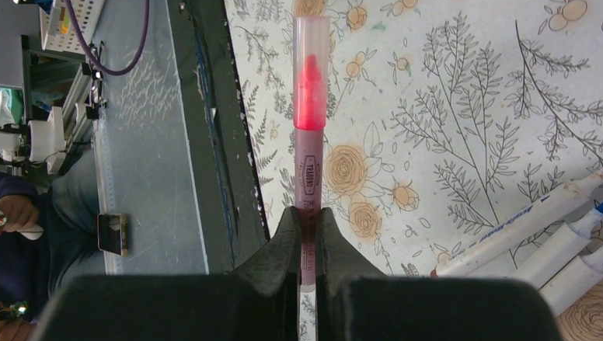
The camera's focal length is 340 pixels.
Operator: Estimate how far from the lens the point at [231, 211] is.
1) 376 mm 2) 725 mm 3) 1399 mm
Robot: 1
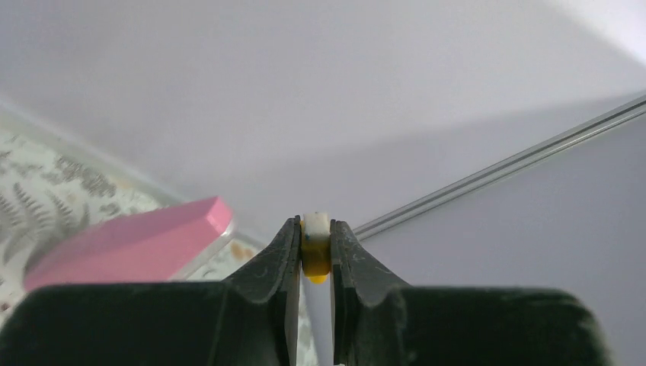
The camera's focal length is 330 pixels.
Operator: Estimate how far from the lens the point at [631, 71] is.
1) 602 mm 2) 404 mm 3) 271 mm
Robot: 1
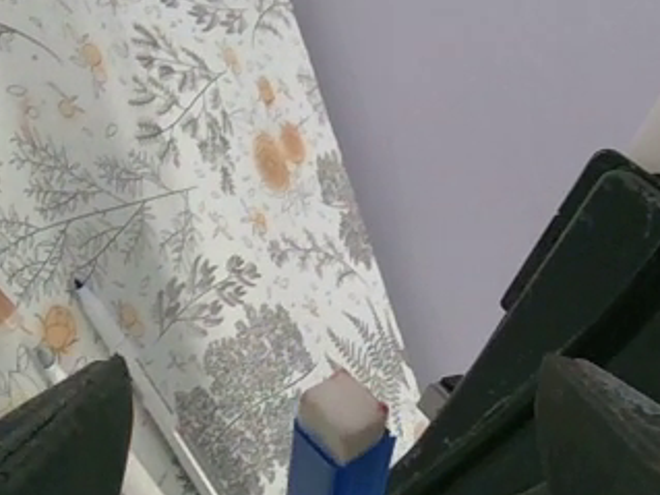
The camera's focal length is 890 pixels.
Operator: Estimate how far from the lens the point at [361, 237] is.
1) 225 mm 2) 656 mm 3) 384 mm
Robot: 2
